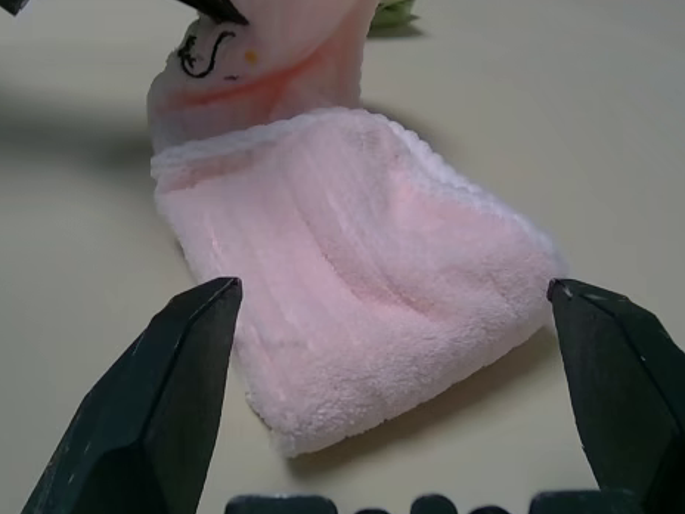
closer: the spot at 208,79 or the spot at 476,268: spot at 476,268
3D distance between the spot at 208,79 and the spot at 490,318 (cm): 19
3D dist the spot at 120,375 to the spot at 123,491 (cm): 2
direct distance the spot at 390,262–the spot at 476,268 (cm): 3
